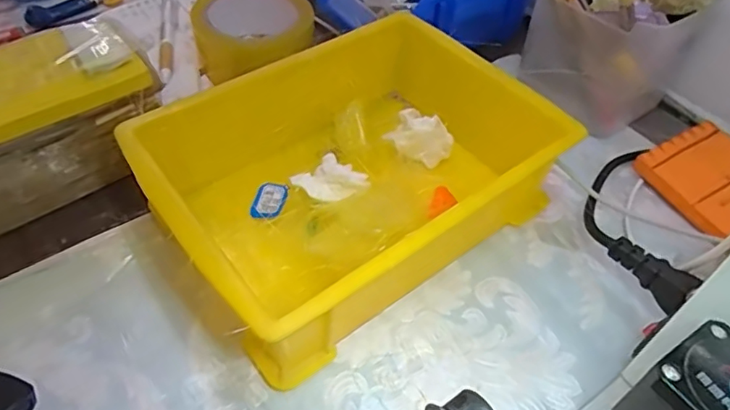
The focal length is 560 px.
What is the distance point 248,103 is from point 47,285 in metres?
0.172

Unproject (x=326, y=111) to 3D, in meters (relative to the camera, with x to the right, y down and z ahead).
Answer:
(-0.029, -0.071, 0.420)

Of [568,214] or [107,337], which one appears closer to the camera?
[107,337]

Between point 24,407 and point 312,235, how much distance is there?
0.571 feet

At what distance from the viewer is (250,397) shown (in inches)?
12.03

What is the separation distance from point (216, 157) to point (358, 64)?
12.5 centimetres

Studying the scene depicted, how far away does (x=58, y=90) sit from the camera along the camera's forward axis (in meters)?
0.333

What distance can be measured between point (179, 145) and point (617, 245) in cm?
27.6

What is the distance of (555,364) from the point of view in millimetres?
330

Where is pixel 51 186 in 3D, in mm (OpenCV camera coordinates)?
(-211, -13, 367)

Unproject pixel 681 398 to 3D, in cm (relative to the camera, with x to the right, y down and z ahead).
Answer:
(11.4, 6.9, 20.6)

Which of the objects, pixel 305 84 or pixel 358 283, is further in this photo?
pixel 305 84

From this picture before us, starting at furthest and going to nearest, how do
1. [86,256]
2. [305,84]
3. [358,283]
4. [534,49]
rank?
[534,49] → [305,84] → [86,256] → [358,283]

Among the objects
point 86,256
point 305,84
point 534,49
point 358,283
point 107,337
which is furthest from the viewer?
point 534,49

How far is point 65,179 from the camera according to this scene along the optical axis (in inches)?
14.62

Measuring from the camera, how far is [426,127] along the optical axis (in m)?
0.405

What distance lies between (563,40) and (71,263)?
395 millimetres

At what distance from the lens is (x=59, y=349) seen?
315mm

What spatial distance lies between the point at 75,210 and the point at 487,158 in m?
0.293

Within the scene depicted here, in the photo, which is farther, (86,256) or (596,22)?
(596,22)

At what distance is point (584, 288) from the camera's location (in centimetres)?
36.4

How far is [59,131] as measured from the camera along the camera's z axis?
340mm

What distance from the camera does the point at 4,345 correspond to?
12.34 inches
